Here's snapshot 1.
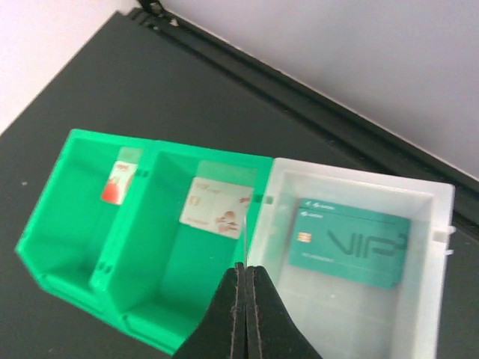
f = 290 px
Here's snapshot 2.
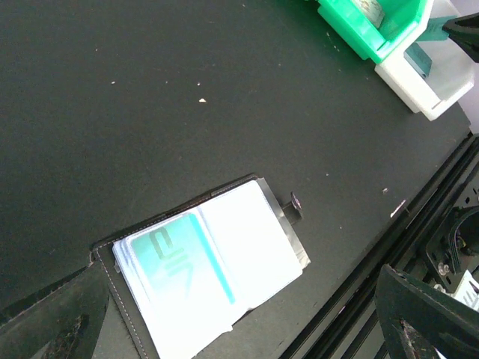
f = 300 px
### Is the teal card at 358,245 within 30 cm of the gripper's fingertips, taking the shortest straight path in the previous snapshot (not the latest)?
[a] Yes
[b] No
a

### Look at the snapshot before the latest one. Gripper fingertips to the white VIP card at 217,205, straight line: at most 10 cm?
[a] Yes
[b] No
b

